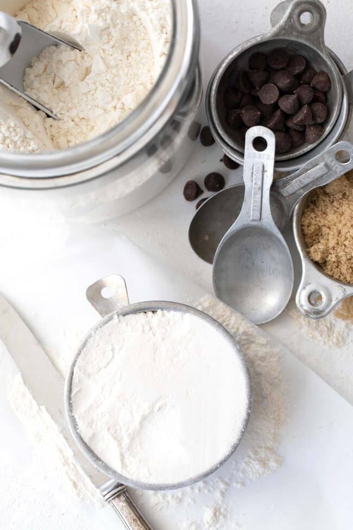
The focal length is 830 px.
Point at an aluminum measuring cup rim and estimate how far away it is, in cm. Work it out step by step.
Position in the image: (69, 388)
Endpoints: (113, 478), (193, 307)
Span in pixels = √((193 − 113)² + (478 − 307)²) = 189 px
Physical span ≈ 8.2 cm
Distance from the camera = focal length × physical span / span in pixels = 830 × 8.2 / 189 = 36.0 cm
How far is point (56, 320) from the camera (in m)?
0.403
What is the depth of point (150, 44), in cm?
33.5
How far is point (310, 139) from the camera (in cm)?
37.2
